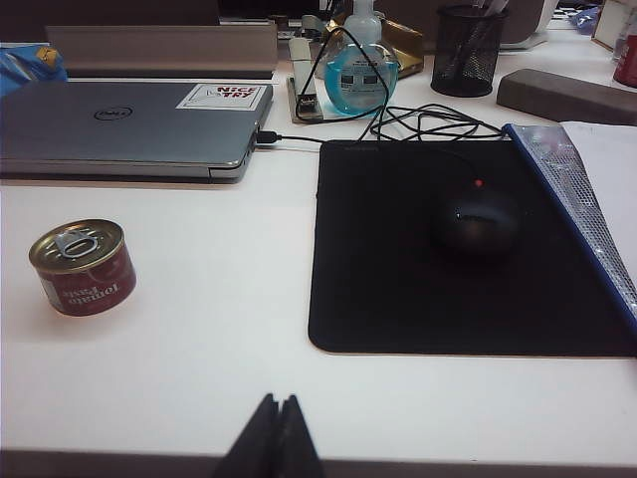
(1) Operator question: is the dark mouse at column 478, row 222 on the right of the gripper?
Solution: yep
(2) Measured only along the gripper's pointing direction, how far away from the fingertips is the dark mouse at column 478, row 222? Answer in centimetres. Number only.
Solution: 21.5
